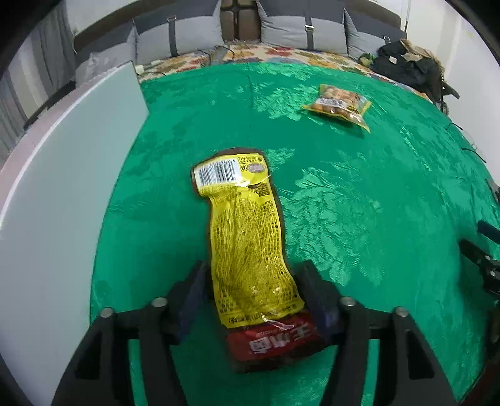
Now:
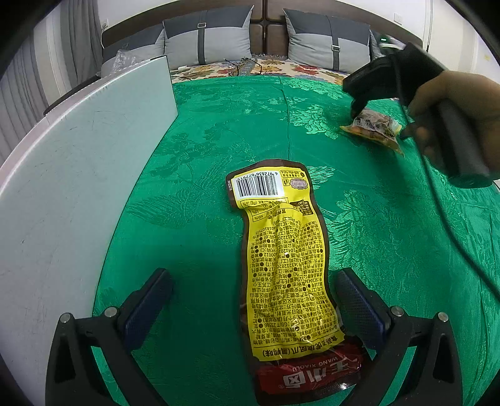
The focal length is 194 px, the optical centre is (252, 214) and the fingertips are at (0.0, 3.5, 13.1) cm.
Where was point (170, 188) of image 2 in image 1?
[144, 185]
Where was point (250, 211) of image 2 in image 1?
[213, 197]
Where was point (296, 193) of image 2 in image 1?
[253, 177]
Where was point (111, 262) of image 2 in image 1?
[100, 258]
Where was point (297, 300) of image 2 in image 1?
[254, 271]
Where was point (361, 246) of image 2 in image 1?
[319, 220]
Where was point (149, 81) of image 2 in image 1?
[118, 89]
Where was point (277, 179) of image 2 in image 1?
[235, 165]
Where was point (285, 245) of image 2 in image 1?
[242, 223]
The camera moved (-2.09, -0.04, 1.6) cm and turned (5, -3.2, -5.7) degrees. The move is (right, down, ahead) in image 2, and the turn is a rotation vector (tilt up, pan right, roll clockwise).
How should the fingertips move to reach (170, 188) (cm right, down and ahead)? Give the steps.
Same point in image 1: (144, 185)
Lens distortion: too large to triangulate
Depth by eye ≈ 16.0 cm
Right of the camera ≈ -7.3 cm
Down from the camera ≈ -2.3 cm
Offset = (right, down, depth) - fingertips = (-7.3, -2.3, 16.0) - (0.0, 3.5, 13.1) = (-7.3, -5.8, 2.9) cm
Between the fingers? no
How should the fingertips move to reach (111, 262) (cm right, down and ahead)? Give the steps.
Same point in image 1: (100, 258)
Lens distortion: too large to triangulate
Depth by eye ≈ 11.7 cm
Right of the camera ≈ -10.9 cm
Down from the camera ≈ 3.7 cm
Offset = (right, down, depth) - fingertips = (-10.9, 3.7, 11.7) - (0.0, 3.5, 13.1) = (-10.9, 0.2, -1.4) cm
Between the fingers? no
